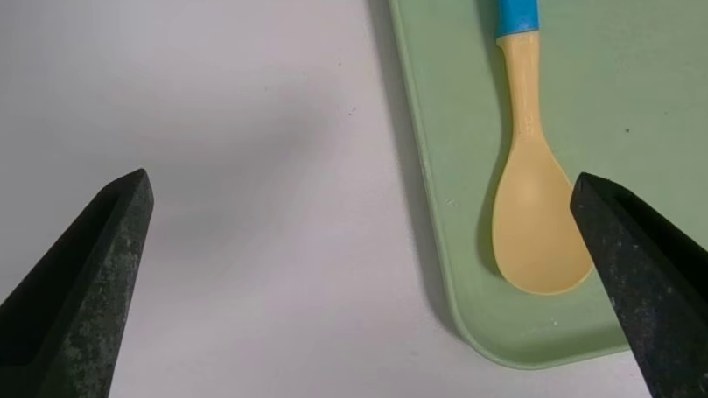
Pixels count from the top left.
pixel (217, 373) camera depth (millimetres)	237
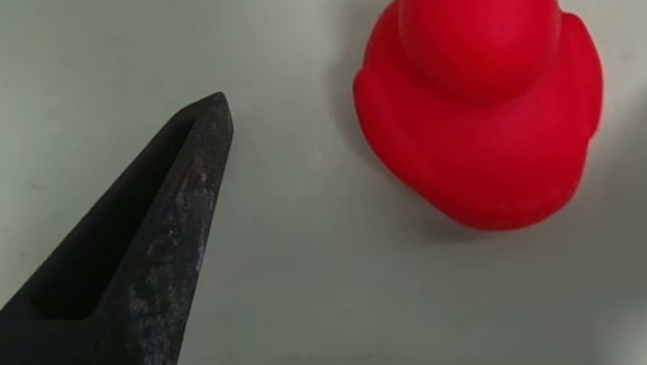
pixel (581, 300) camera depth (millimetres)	133
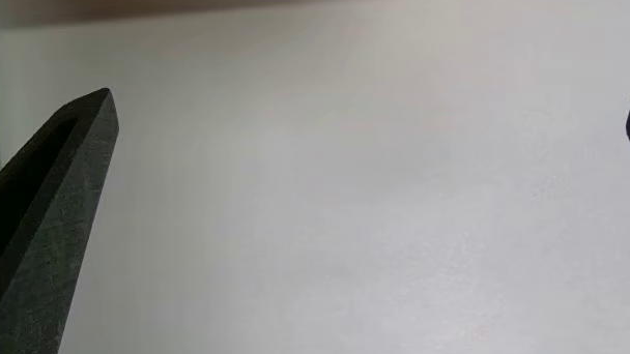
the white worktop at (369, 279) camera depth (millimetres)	321
